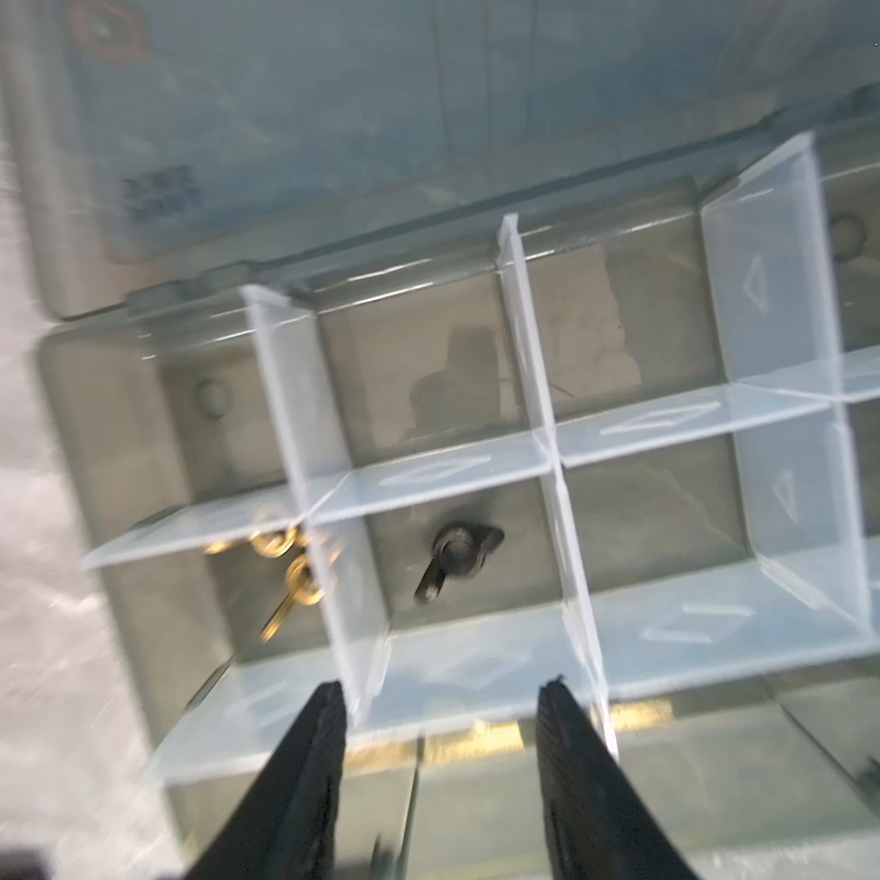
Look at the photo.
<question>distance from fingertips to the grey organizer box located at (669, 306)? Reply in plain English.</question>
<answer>Distance from the fingertips to the grey organizer box located at (669, 306): 5.9 inches.</answer>
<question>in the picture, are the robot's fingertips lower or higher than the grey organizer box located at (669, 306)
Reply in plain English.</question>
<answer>In the picture, the robot's fingertips appear lower than the grey organizer box located at (669, 306).</answer>
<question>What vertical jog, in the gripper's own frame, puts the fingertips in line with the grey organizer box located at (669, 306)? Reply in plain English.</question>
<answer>Move the gripper 1.8 inches up.</answer>
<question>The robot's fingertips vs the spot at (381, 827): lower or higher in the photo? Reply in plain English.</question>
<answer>The robot's fingertips are higher in the photo.</answer>
